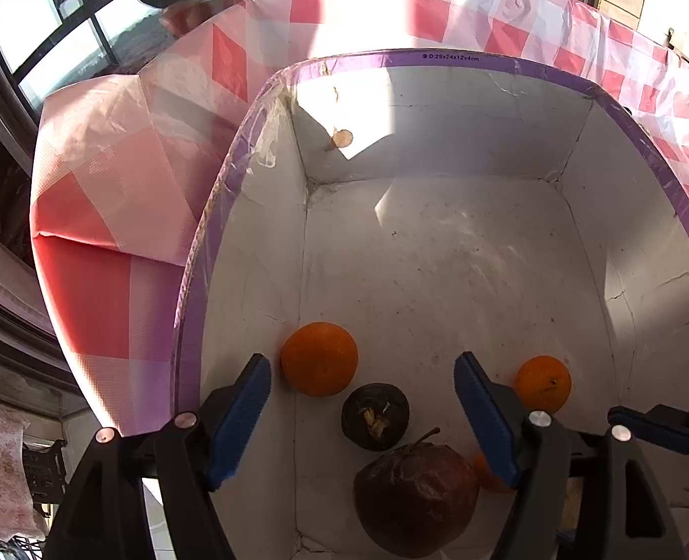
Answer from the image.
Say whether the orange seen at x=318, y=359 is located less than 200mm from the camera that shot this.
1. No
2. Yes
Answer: 2. Yes
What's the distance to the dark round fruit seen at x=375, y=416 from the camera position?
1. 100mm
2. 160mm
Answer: 2. 160mm
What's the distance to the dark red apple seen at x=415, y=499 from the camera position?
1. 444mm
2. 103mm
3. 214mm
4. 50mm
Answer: 2. 103mm
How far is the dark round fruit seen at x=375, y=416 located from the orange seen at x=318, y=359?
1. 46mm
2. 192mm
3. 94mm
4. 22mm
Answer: 1. 46mm
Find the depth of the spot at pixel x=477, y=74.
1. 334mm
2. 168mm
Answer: 2. 168mm
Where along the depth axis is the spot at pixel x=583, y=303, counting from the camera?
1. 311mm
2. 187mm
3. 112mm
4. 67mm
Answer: 2. 187mm
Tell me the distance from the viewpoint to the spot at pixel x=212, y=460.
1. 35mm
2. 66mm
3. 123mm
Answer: 2. 66mm
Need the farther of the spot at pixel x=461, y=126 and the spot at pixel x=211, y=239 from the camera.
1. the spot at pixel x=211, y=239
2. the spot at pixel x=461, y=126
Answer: 2. the spot at pixel x=461, y=126
